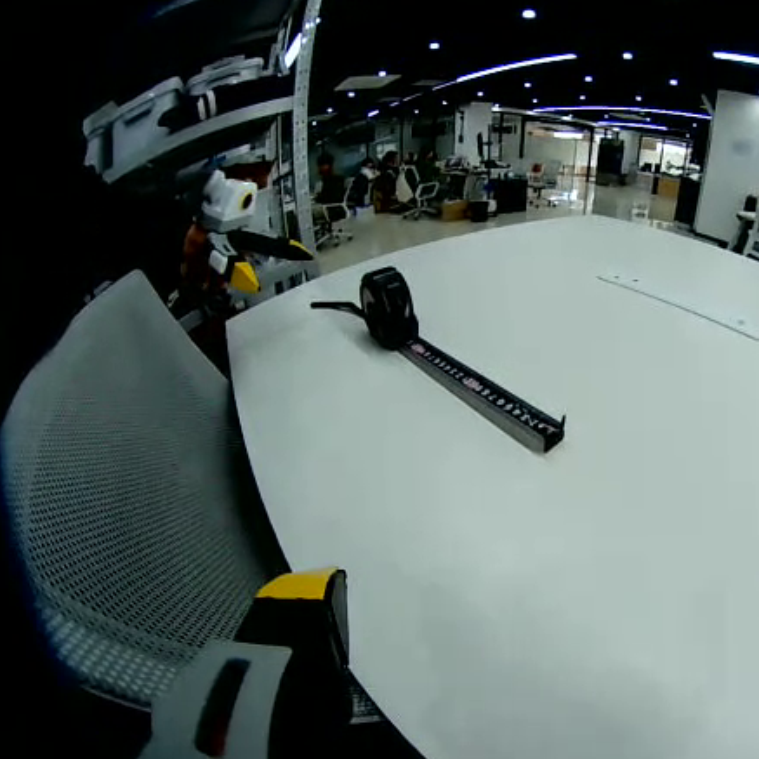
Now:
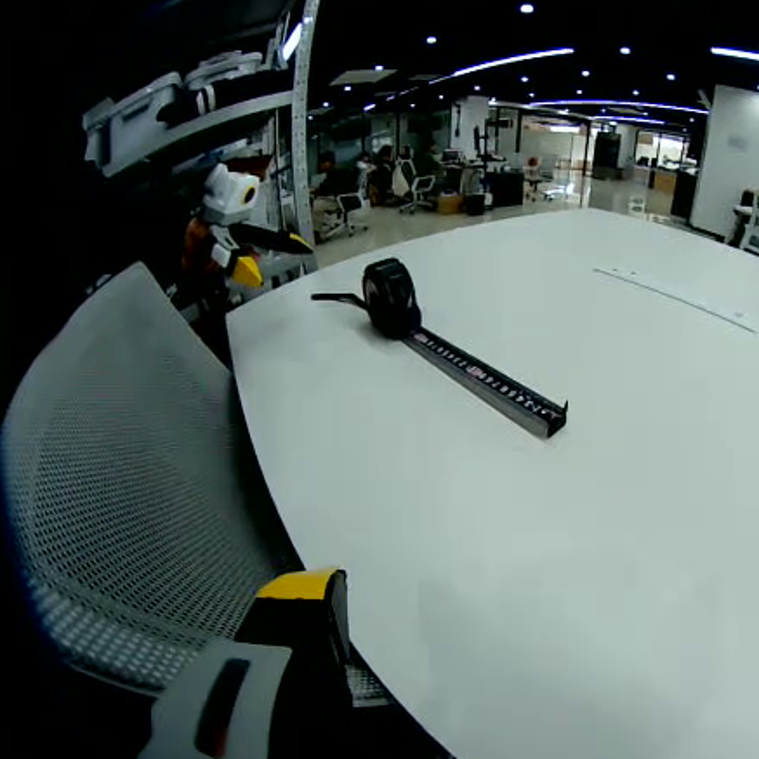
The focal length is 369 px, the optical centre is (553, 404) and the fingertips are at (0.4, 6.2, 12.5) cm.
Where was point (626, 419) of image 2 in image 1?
[625, 431]
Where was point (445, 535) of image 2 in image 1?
[440, 550]
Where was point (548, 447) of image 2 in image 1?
[545, 462]
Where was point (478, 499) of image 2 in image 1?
[473, 514]
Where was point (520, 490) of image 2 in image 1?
[515, 506]
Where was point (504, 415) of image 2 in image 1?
[500, 429]
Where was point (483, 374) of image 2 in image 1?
[480, 386]
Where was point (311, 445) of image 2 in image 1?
[307, 458]
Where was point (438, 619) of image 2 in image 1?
[438, 627]
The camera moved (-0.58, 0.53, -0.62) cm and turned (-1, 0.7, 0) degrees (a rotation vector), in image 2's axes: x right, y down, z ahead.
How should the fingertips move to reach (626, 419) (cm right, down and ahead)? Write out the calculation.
Match in image 1: (625, 431)
Lens distortion: small
With the camera's turn undone = (625, 431) rotated by (1, -0.7, 0) degrees = (620, 424)
Parallax in x = 620 - 626 = -6 px, too small to triangulate
Depth by eye: about 33.0 cm
Right of the camera = (x - centre x) * depth / focal length = (626 - 553) * 33.0 / 369 = 6.5 cm
Down from the camera = (y - centre y) * depth / focal length = (419 - 404) * 33.0 / 369 = 1.3 cm
From the fingertips = (right, down, depth) - fingertips = (6.5, 1.3, 33.0) - (0.4, 6.2, 12.5) = (6.1, -4.9, 20.5) cm
Would the fingertips close on that exact spot? no
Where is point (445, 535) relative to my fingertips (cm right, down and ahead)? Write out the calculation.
Match in image 1: (440, 550)
Lens distortion: too large to triangulate
Depth by eye: about 22.7 cm
Right of the camera: about -7.1 cm
Down from the camera: about 8.7 cm
From the fingertips = (right, down, depth) - fingertips = (-7.1, 8.7, 22.7) - (0.4, 6.2, 12.5) = (-7.5, 2.5, 10.2) cm
Would the fingertips close on that exact spot? no
